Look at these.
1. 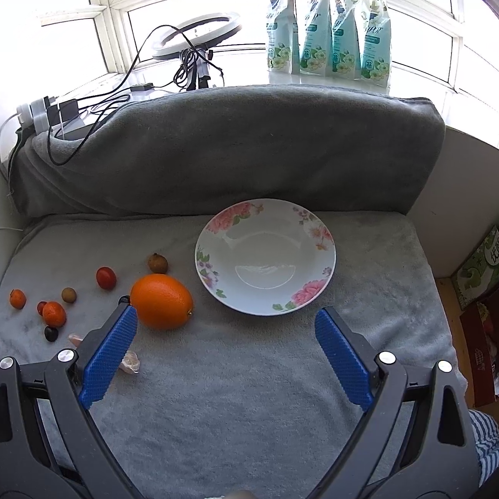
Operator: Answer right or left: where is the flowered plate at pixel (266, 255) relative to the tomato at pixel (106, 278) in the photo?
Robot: right
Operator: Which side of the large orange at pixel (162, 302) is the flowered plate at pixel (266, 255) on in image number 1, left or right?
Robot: right
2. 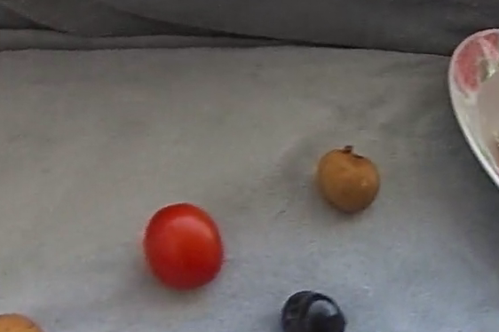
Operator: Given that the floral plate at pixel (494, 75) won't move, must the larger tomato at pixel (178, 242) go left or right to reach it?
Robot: right
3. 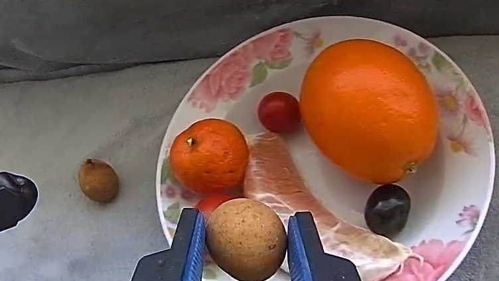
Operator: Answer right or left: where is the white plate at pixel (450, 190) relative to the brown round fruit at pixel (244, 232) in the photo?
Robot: right
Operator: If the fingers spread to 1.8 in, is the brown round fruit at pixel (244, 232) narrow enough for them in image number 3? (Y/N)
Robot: Y
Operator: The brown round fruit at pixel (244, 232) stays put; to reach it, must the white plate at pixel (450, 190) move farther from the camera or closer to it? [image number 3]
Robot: closer
